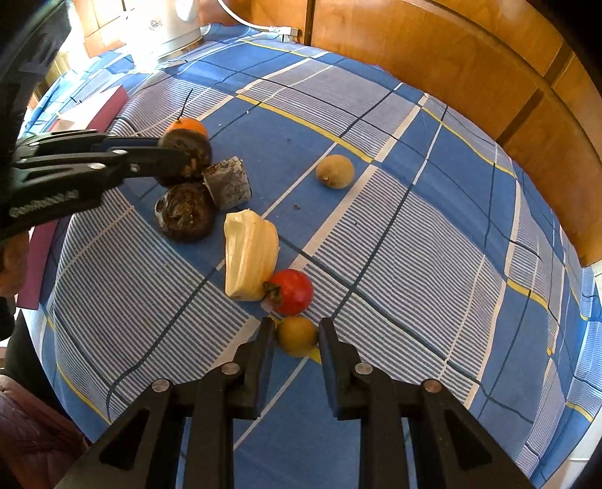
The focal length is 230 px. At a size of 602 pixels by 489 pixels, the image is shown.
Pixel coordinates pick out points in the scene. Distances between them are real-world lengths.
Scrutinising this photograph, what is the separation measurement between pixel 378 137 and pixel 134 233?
0.764 feet

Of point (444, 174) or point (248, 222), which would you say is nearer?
point (248, 222)

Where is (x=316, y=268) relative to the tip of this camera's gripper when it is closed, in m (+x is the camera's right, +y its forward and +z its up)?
(0.012, 0.019, 0.033)

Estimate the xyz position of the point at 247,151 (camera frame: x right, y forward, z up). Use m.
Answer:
(-0.041, 0.177, 0.094)

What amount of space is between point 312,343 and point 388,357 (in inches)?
2.17

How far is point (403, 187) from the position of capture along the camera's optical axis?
0.175 meters

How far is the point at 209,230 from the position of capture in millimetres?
143

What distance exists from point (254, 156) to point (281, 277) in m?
0.113

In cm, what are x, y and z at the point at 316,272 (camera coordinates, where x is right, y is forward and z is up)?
(1.3, 14.8, -0.6)

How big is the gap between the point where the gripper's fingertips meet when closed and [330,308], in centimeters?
2.5

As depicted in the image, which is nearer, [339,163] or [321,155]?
[339,163]

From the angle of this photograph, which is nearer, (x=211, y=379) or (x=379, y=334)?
(x=211, y=379)

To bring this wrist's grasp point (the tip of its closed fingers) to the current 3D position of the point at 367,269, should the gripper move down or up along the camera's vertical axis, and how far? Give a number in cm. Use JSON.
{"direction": "up", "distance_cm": 3.2}

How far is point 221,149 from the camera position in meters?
0.176

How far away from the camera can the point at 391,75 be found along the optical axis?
0.820ft

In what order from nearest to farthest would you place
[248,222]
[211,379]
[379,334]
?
1. [211,379]
2. [248,222]
3. [379,334]

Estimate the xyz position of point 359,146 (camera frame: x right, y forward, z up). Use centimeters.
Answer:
(5.8, 18.6, 10.5)

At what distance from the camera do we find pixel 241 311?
0.136m

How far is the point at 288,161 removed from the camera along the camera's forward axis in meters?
0.176

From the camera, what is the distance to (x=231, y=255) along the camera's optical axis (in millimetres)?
121

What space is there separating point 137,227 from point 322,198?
0.477 feet

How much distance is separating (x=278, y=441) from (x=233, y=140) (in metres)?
0.233

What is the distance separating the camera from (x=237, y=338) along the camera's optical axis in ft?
0.429

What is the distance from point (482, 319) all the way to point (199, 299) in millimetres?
219

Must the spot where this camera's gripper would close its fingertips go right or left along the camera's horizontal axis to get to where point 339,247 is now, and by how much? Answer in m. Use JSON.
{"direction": "right", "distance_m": 0.028}

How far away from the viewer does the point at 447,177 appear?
0.608ft

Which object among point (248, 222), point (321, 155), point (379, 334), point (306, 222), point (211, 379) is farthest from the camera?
point (321, 155)
